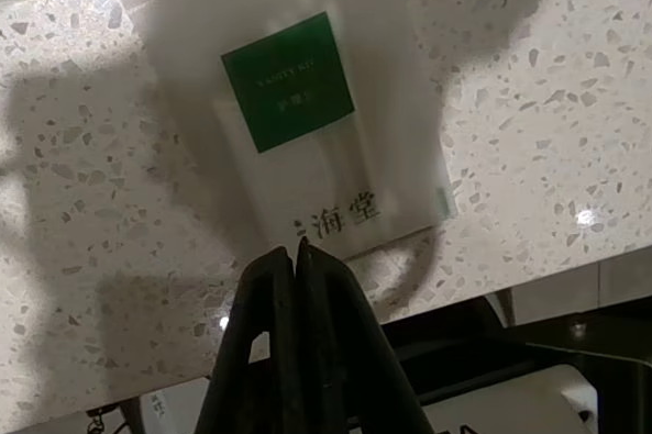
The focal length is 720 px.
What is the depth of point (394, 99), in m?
0.198
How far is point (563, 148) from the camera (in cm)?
21.3
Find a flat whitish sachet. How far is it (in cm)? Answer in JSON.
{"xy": [301, 112], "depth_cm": 19.2}
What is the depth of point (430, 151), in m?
0.208
